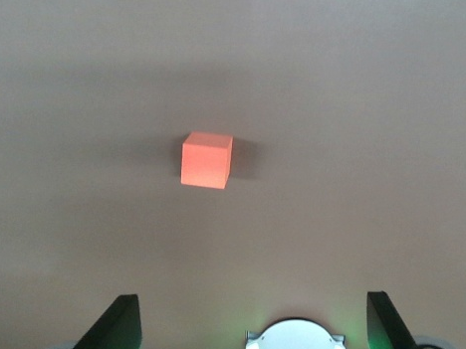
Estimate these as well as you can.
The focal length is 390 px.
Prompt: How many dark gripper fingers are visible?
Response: Two

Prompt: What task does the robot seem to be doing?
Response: Probably reaching to pick up a block

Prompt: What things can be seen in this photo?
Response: A small orange-red block on a plain greyish surface, two dark gripper fingers, and a rounded white part at the bottom edge.

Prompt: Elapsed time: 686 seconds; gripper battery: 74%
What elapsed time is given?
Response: 686 seconds

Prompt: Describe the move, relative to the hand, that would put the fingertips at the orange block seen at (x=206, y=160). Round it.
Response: left: 9 cm, up: 1 cm and forward: 37 cm

